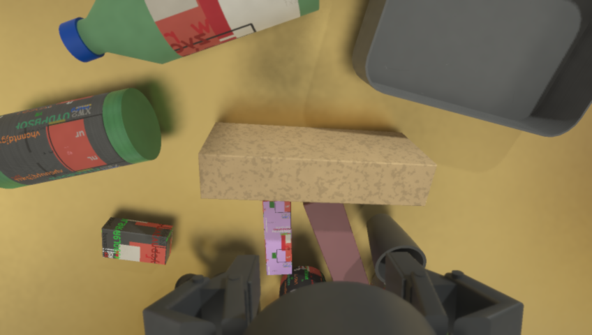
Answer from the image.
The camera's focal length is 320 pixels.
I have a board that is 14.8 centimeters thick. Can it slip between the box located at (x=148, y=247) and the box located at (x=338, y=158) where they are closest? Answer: no
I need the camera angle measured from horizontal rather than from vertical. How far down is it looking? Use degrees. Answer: 64 deg
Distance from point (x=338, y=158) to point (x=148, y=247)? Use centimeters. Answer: 23.7 centimeters
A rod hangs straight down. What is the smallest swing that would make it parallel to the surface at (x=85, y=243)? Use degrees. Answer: 90 deg
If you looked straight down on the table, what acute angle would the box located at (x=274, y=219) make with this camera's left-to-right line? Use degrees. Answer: 90 deg
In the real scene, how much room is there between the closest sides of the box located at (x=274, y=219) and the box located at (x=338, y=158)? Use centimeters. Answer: 3.2 centimeters
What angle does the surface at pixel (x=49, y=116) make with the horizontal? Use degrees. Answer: 55 deg
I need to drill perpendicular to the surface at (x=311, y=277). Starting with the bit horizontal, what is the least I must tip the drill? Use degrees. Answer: 5 deg
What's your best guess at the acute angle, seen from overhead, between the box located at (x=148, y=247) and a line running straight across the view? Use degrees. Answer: 13 deg
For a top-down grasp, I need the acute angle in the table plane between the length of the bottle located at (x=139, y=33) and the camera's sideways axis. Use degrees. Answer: 17 deg
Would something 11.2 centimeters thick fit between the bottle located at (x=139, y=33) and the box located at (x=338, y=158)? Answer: no
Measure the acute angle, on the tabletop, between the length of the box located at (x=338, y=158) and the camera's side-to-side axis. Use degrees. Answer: 4 deg
